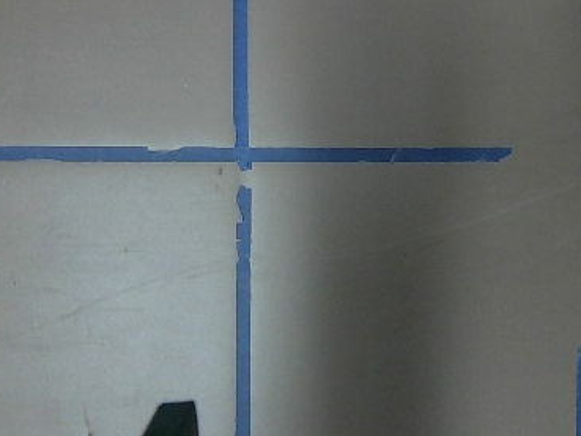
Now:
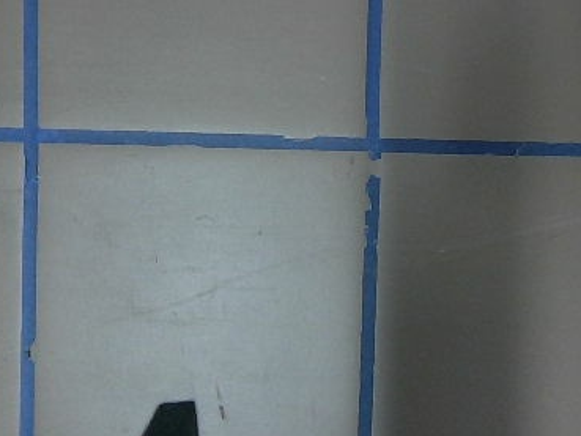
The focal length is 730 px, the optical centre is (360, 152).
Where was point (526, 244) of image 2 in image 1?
[405, 253]
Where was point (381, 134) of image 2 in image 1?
[251, 143]
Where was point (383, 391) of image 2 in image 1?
[261, 410]
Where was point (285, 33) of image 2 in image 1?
[146, 40]
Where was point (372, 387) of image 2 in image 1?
[249, 407]
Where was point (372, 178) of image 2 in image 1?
[242, 189]
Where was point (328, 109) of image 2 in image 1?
[194, 118]
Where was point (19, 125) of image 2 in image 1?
out of view
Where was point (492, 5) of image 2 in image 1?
[362, 7]
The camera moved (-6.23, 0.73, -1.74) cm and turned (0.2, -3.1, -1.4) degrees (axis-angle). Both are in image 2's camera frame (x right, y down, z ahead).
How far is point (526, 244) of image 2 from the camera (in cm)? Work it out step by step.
In image 1: (405, 253)
Lens distortion: small
Corrected for the turn = (405, 253) rotated by (-0.2, 3.1, 1.4) degrees = (442, 258)
Disparity in x = 442 - 526 = -84 px
Pixels from centre = 442 - 360 = 82 px
Depth = (focal length * move right - pixels from centre * move ahead) / disparity = (730 * (-6.23) - 82 * (-1.74)) / (-84) = (-4547.9 - (-142.68)) / (-84) = -4405.22 / (-84) = 52.4 cm
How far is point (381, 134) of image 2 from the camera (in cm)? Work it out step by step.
In image 1: (251, 143)
Lens distortion: small
Corrected for the turn = (251, 143) rotated by (-0.2, 3.1, 1.4) degrees = (291, 143)
Disparity in x = 291 - 381 = -90 px
Pixels from centre = 291 - 360 = -69 px
Depth = (focal length * move right - pixels from centre * move ahead) / disparity = (730 * (-6.23) - (-69) * (-1.74)) / (-90) = (-4547.9 - 120.06) / (-90) = -4667.96 / (-90) = 51.9 cm
